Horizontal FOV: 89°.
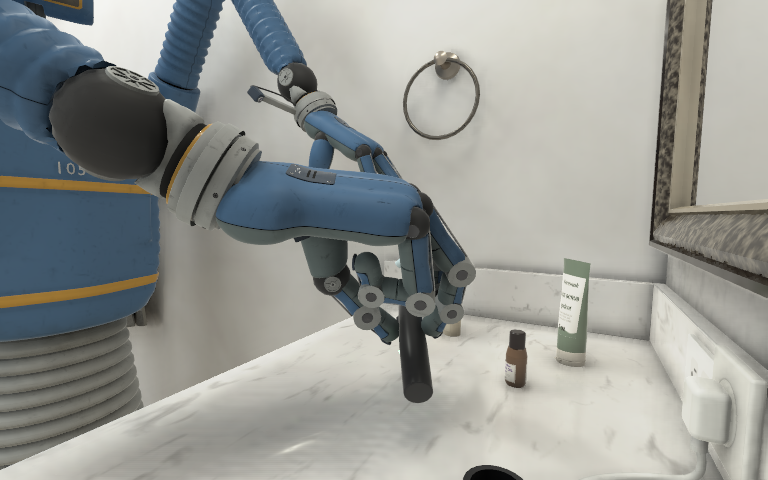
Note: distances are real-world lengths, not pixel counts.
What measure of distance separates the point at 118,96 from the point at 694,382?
1.571 ft

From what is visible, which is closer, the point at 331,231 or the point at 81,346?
the point at 331,231

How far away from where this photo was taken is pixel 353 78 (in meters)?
0.945

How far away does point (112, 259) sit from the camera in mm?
890

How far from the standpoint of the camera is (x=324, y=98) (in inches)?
30.76

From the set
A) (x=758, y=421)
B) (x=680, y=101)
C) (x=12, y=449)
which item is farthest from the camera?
(x=12, y=449)

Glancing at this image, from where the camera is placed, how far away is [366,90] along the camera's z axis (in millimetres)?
931

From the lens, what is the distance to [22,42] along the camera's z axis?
26.4cm

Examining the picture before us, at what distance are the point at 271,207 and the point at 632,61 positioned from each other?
717mm

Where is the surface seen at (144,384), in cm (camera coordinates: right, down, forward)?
(-84.4, 50.9, 139.0)

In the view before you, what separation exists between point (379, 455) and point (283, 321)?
2.584ft

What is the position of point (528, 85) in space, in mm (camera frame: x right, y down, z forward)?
(282, -302, 770)

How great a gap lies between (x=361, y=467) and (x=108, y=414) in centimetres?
85.4

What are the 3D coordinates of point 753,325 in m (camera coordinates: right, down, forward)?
(0.315, 0.073, 0.336)

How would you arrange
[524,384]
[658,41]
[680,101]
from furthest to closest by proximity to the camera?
[658,41]
[680,101]
[524,384]

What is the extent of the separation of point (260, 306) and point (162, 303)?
0.439 meters

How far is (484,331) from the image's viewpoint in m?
0.719

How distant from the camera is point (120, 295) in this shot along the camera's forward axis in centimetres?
89.7

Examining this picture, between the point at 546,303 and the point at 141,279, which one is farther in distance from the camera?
the point at 141,279

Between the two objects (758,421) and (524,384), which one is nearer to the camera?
(758,421)

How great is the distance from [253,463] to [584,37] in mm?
832

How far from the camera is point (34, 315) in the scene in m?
0.758

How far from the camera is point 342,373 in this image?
519 millimetres
